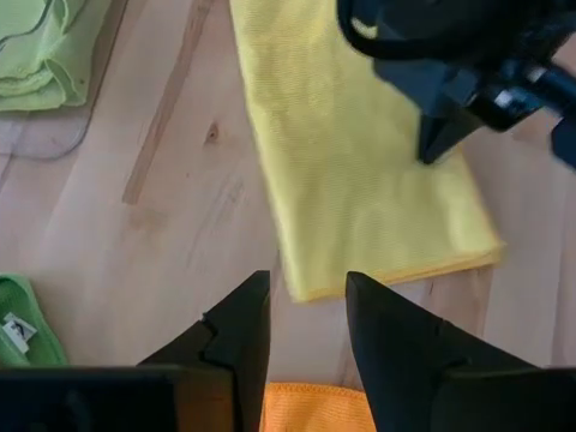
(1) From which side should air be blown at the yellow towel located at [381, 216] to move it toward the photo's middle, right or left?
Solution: Right
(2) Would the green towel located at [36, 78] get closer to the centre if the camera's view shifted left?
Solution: Yes
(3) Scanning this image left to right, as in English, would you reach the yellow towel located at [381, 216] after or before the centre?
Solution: After
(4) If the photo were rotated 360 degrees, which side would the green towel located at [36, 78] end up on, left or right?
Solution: Left
